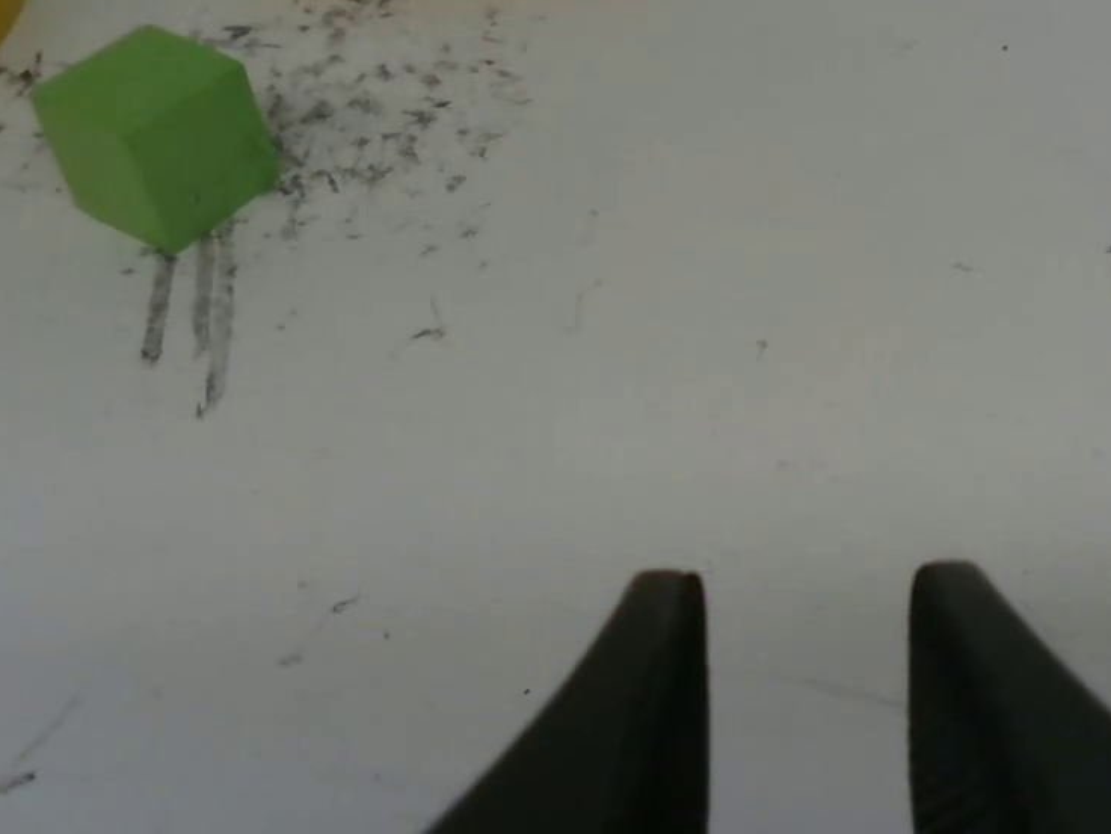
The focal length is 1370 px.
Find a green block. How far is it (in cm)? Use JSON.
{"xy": [154, 132], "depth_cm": 27.7}
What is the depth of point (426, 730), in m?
0.209
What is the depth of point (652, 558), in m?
0.231
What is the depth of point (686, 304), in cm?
27.5
